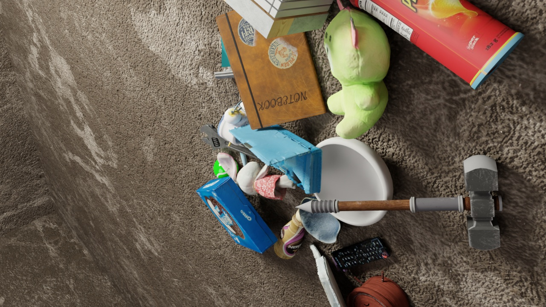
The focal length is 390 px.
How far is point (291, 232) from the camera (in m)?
0.914
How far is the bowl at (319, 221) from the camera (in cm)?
84.4
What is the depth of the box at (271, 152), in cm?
78.2
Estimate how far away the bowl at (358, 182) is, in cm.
73.6
